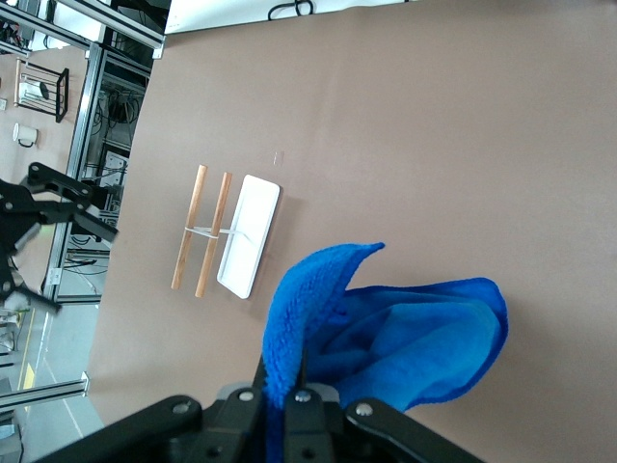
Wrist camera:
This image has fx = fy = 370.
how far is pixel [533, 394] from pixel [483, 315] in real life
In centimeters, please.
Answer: They're about 29.4 cm apart.
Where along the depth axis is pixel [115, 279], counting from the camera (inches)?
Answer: I'd estimate 46.8 in.
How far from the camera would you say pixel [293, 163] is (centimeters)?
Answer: About 71.5 cm from the camera.
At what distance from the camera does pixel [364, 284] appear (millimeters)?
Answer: Depth: 587 mm.
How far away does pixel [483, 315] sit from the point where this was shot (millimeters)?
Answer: 217 mm, roughly.
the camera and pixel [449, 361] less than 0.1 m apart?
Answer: no
